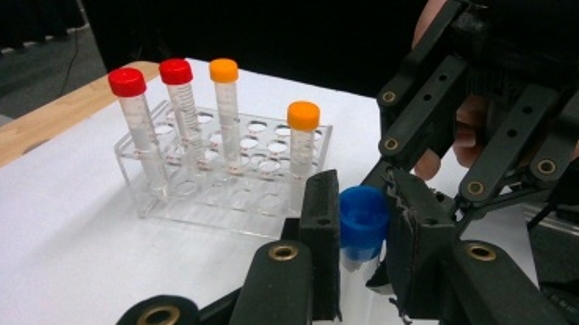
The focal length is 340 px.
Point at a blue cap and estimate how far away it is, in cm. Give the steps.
Pixel: (363, 204)
Edge pixels: (364, 186), (364, 250)
Apparent size = 250 - 186 = 64 px
True size ~ 1.7 cm
Distance from the camera = focal length * true size / apparent size = 340 * 1.7 / 64 = 9.0 cm
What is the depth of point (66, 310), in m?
0.230
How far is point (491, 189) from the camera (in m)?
0.109
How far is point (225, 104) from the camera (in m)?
0.275
